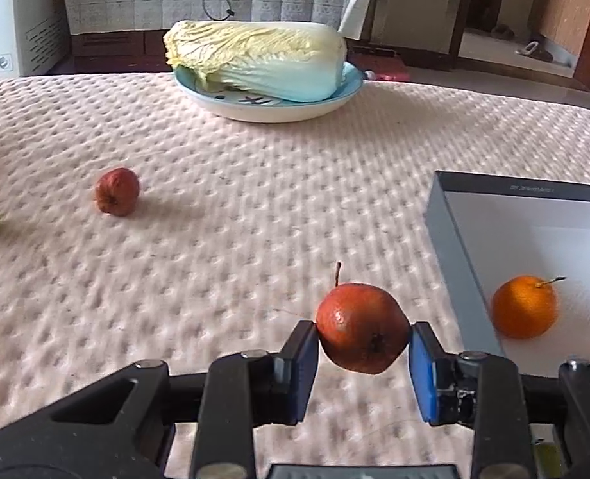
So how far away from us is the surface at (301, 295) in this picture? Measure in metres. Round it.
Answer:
Maybe 0.28 m.
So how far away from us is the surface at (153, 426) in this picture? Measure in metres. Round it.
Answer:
Maybe 0.08 m.
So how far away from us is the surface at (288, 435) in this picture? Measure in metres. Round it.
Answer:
Maybe 0.21 m.
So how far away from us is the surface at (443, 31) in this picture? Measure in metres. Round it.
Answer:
Maybe 2.05 m.
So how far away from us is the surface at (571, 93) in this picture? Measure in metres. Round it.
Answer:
Maybe 2.23 m.
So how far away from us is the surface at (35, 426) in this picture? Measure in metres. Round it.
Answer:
Maybe 0.07 m.
